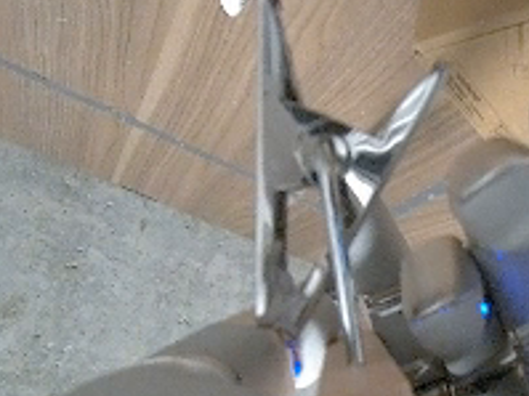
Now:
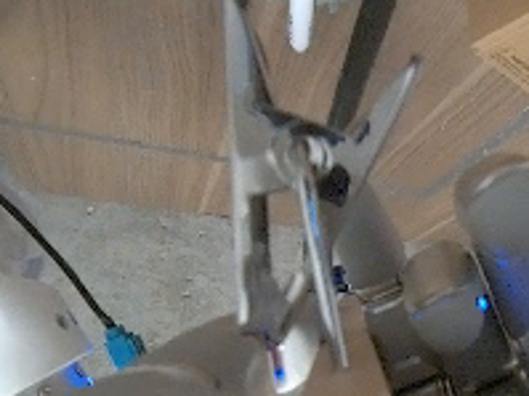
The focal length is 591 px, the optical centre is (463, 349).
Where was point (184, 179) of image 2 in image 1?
[98, 138]
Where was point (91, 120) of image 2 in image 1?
out of view
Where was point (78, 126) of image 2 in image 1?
out of view
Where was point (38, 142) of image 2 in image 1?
out of view
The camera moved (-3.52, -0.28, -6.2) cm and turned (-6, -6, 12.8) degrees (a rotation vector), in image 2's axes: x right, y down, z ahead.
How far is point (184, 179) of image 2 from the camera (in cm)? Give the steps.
In image 1: (98, 138)
Lens distortion: small, but non-square pixels can throw off triangulation
Depth ≈ 75.0 cm
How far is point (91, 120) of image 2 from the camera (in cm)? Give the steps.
In image 1: out of view, so can't triangulate
Depth ≈ 59.7 cm
